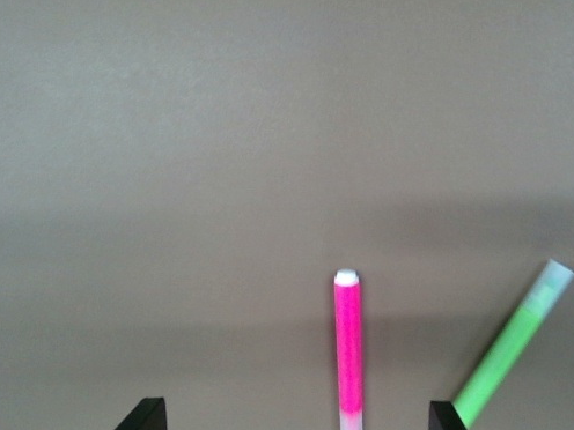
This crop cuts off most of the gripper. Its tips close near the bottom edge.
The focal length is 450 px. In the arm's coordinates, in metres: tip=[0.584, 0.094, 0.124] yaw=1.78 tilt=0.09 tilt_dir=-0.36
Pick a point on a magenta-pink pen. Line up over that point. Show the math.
Magenta-pink pen: at (346, 279)
Going straight down, the gripper lands at: (323, 302)
Error right in the picture ≈ 0.014 m
Error up in the picture ≈ 0.018 m
Picture right, in the arm's axes = (cos(yaw), sin(yaw)) = (cos(1.78), sin(1.78)) = (-0.208, 0.978)
Picture up, in the arm's axes = (-sin(yaw), cos(yaw)) = (-0.978, -0.208)
Move = error right × picture right + error up × picture up = 0.014 × (-0.208, 0.978) + 0.018 × (-0.978, -0.208) = (-0.021, 0.010) m
Goal = tip + move = (0.584, 0.094) + (-0.021, 0.010) = (0.563, 0.104) m
Length of the move = √((-0.021)² + 0.010²) = 0.023 m
Already lined up (within 0.02 m)? 0.023 ≥ 0.02, so no
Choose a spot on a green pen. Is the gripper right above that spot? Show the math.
Green pen: at (554, 276)
Going straight down, the gripper lands at: (323, 302)
Error right in the picture ≈ 0.142 m
Error up in the picture ≈ 0.019 m
Picture right, in the arm's axes = (cos(yaw), sin(yaw)) = (cos(1.78), sin(1.78)) = (-0.208, 0.978)
Picture up, in the arm's axes = (-sin(yaw), cos(yaw)) = (-0.978, -0.208)
Move = error right × picture right + error up × picture up = 0.142 × (-0.208, 0.978) + 0.019 × (-0.978, -0.208) = (-0.048, 0.135) m
Goal = tip + move = (0.584, 0.094) + (-0.048, 0.135) = (0.536, 0.229) m
Length of the move = √((-0.048)² + 0.135²) = 0.143 m
Lined up (within 0.02 m)? 0.143 ≥ 0.02, so no
